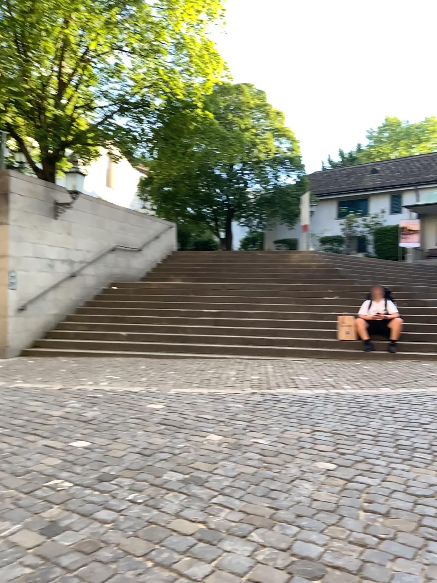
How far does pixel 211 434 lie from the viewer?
420cm

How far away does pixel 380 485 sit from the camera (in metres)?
3.04

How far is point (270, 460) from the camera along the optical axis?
11.6 feet

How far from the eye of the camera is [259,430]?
434cm

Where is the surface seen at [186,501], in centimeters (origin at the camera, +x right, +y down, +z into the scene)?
(-18, 127, 285)

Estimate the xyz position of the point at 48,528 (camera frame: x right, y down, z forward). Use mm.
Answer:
(-900, 1289, 2566)

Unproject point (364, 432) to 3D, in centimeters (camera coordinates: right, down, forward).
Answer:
(127, 128, 420)

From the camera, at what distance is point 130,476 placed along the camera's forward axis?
3.25m

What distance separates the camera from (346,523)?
2557 mm

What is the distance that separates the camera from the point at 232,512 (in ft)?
8.82

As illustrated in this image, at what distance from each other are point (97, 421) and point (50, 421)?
0.48 m

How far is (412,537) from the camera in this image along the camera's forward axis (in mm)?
2404

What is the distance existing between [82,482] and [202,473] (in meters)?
0.79

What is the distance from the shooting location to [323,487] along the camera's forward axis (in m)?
3.03

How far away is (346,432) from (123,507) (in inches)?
86.5
